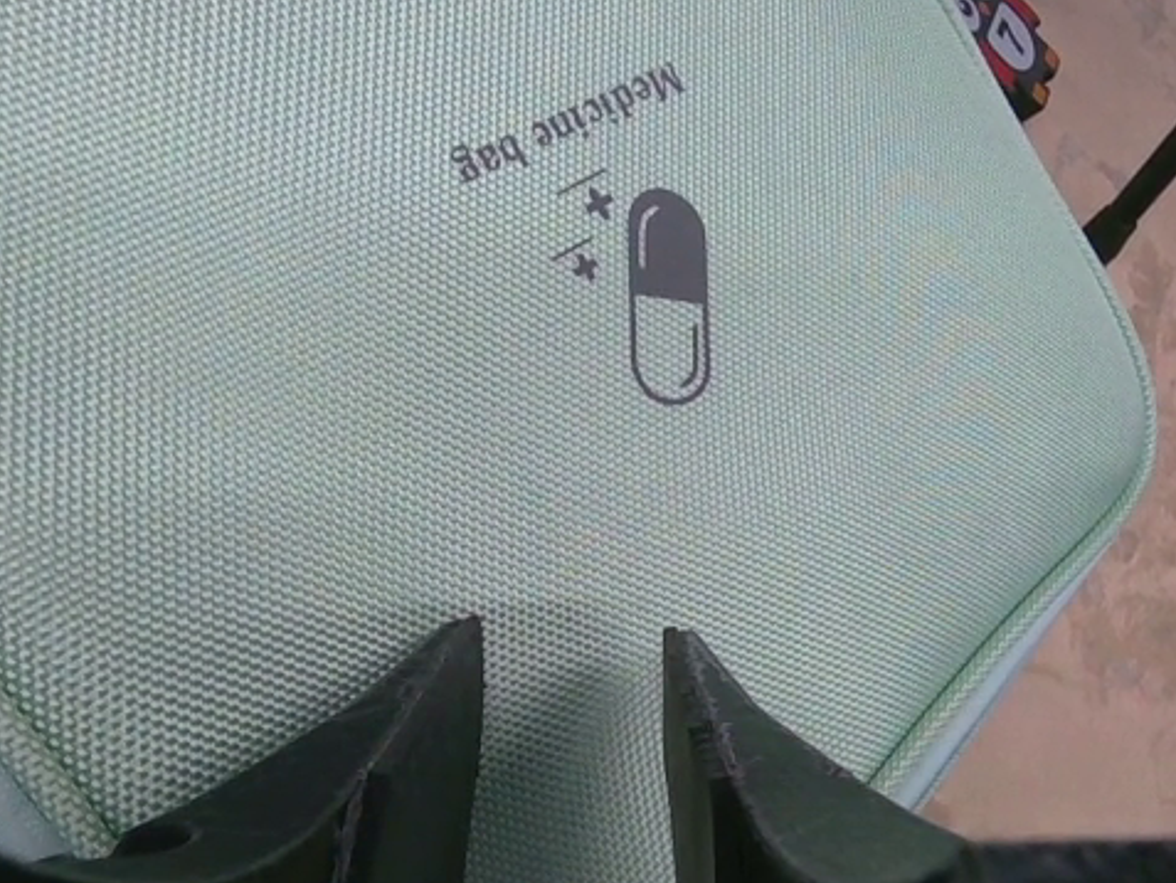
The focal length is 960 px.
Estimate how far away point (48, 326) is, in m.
0.120
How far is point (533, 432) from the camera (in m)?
0.154
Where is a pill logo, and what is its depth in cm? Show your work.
Pixel: (666, 238)
Opposite edges: (666, 190), (671, 402)
Size in the image = √((671 - 666)² + (402 - 190)²) = 212 px
True size ≈ 4.0 cm
Depth = focal length · true size / size in the image = 960 · 4.0 / 212 = 18.1 cm
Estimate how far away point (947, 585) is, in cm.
19.6
